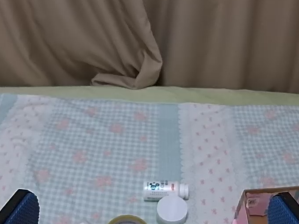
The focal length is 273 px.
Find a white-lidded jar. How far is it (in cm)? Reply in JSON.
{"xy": [172, 212], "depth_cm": 60.2}
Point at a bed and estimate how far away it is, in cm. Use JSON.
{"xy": [75, 146], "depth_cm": 81.0}
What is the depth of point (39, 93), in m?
1.045
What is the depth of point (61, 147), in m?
0.804
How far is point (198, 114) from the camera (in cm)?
96.2
